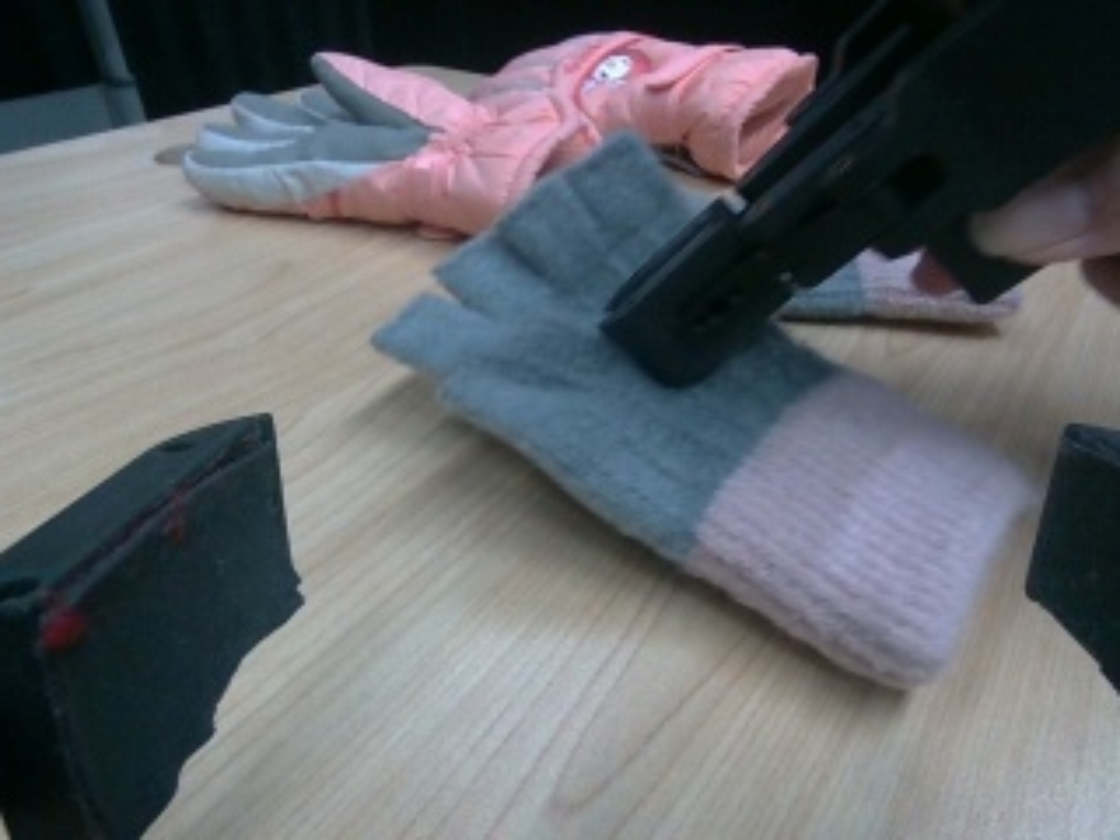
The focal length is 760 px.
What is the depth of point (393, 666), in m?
0.153
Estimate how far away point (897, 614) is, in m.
0.144
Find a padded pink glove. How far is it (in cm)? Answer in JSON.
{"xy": [705, 99], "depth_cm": 37.0}
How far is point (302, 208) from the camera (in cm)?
33.7
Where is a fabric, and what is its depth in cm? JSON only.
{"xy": [827, 502], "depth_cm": 16.4}
